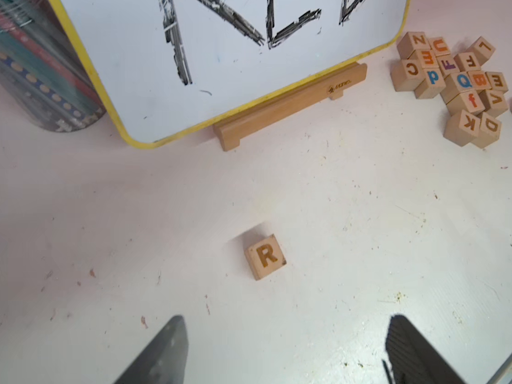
Prompt: How far does the arm still need to advance before the fingertips are even with the wooden stand at (x=329, y=86)?
Response: Roughly 28 cm ahead of the tips.

Prompt: What lateral offset separates the wooden stand at (x=329, y=86) from the gripper's fingertips?
Response: Approximately 5 cm right.

